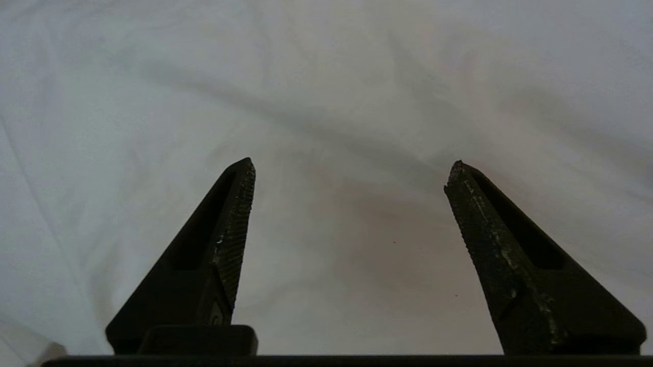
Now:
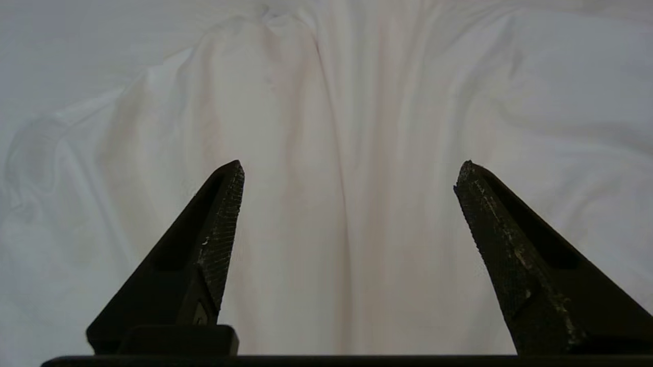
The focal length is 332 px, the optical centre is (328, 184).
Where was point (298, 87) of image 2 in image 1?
out of view
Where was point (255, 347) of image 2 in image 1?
[329, 330]
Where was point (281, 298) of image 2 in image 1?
[366, 266]
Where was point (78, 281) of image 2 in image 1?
[64, 237]
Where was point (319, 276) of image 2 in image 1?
[428, 232]
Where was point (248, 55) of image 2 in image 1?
out of view
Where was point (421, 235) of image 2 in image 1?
[639, 165]
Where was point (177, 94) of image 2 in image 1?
out of view
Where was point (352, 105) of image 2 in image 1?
out of view
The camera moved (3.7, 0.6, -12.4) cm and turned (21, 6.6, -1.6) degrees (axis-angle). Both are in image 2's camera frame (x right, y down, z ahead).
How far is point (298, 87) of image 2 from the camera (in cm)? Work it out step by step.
Match in image 1: out of view, so can't triangulate
Estimated depth ≈ 37.2 cm
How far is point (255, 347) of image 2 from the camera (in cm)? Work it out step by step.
Match in image 1: (329, 330)
Lens distortion: small
Without the rotation = (329, 330) rotated by (-21, -6.6, 1.6) degrees = (277, 515)
Disparity in y = 515 - 347 = 168 px
Pixels from centre = 515 - 184 = 331 px
Depth = (focal length * move down - pixels from centre * move ahead) / disparity = (332 * 0.6 - 331 * (-12.4)) / 168 = (199.2 - (-4104.4)) / 168 = 4303.6 / 168 = 25.6 cm
